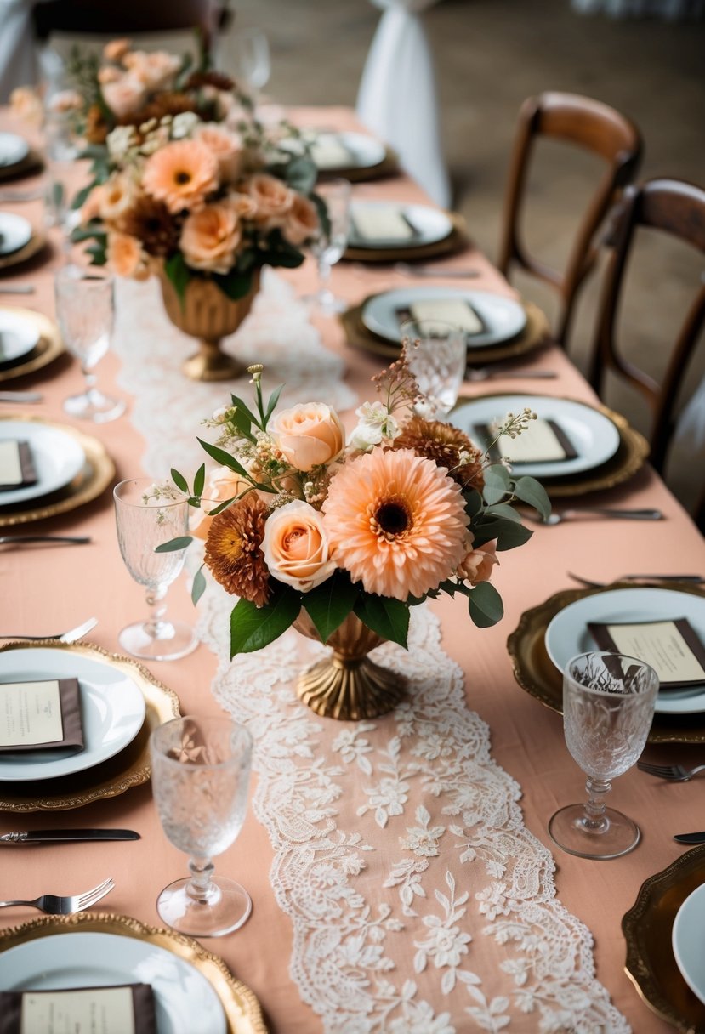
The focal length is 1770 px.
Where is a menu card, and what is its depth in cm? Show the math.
Position in the image: (531, 444)
Endpoints: (480, 436), (573, 445)
Apparent size = √((573 − 480)² + (445 − 436)²) = 93 px
Actual size ≈ 11.7 cm
Depth = focal length × actual size ÷ apparent size = 1770 × 11.7 ÷ 93 = 222.7 cm
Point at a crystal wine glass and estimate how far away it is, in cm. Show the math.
Position in the image: (201, 818)
Endpoints: (200, 718), (206, 936)
Apparent size = √((206 − 200)² + (936 − 718)²) = 218 px
Actual size ≈ 19.0 cm
Depth = focal length × actual size ÷ apparent size = 1770 × 19.0 ÷ 218 = 154.3 cm
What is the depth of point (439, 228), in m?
2.912
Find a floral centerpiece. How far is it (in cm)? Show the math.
Position in the image: (353, 527)
Endpoints: (163, 546), (548, 506)
Apparent size = √((548 − 163)² + (546 − 506)²) = 387 px
Actual size ≈ 36.5 cm
Depth = focal length × actual size ÷ apparent size = 1770 × 36.5 ÷ 387 = 166.9 cm
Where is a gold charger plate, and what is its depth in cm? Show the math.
Position in the image: (485, 354)
Endpoints: (346, 333), (549, 339)
Apparent size = √((549 − 346)² + (339 − 333)²) = 203 px
Actual size ≈ 29.1 cm
Depth = focal length × actual size ÷ apparent size = 1770 × 29.1 ÷ 203 = 253.7 cm
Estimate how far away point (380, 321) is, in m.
2.555
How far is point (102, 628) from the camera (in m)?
1.913
